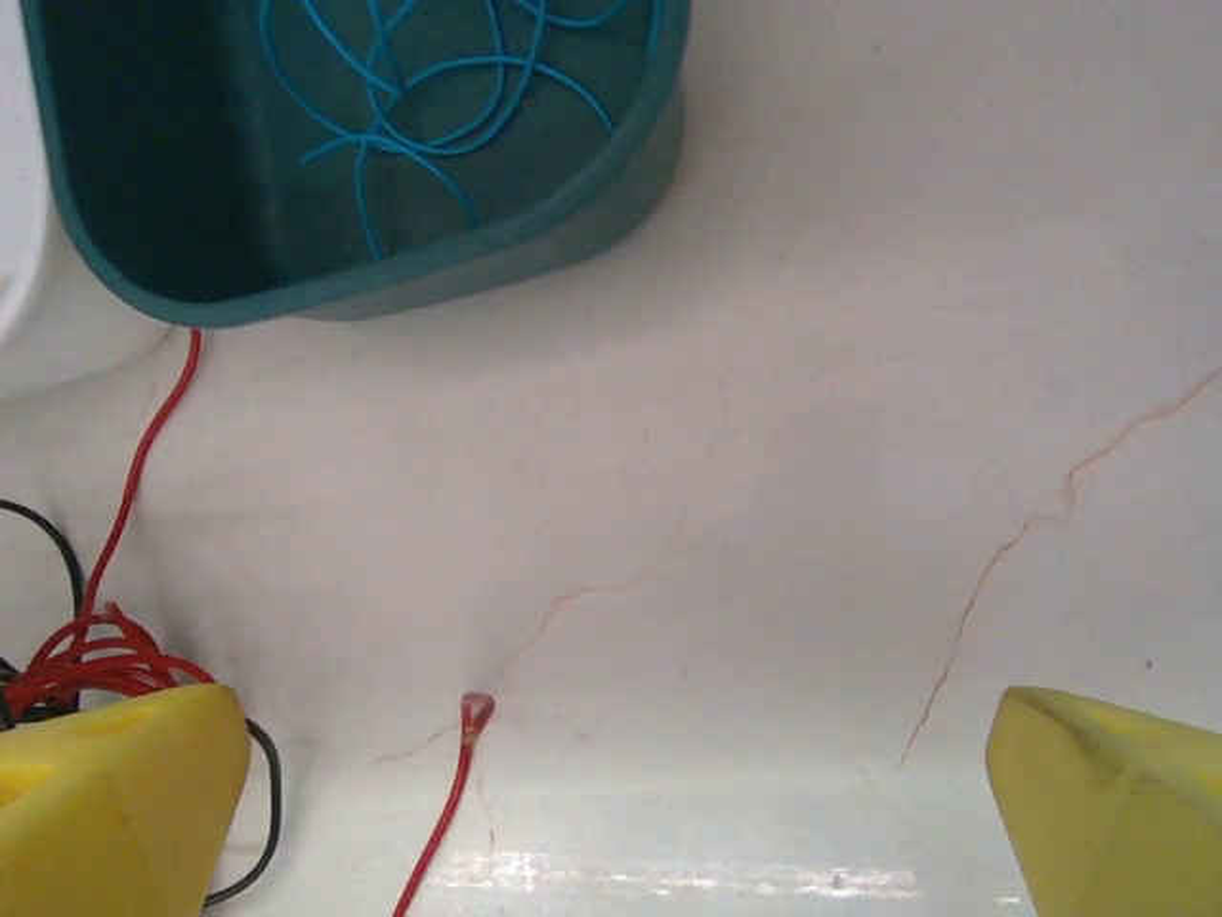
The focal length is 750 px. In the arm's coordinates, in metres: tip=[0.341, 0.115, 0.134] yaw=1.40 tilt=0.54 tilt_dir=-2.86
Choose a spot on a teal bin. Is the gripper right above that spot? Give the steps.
Teal bin: at (197, 209)
Spot straight below the gripper: (723, 586)
Offset right in the picture ≈ -0.151 m
Offset up in the picture ≈ 0.108 m
Picture right, in the arm's axes = (cos(yaw), sin(yaw)) = (cos(1.40), sin(1.40)) = (0.170, 0.985)
Picture up, in the arm's axes = (-sin(yaw), cos(yaw)) = (-0.985, 0.170)
Move = offset right · picture right + offset up · picture up = -0.151 · (0.170, 0.985) + 0.108 · (-0.985, 0.170) = (-0.132, -0.130) m
Goal = tip + move = (0.341, 0.115) + (-0.132, -0.130) = (0.209, -0.015) m
Length of the move = √((-0.132)² + (-0.130)²) = 0.185 m
Lined up (within 0.02 m)? 0.185 ≥ 0.02, so no
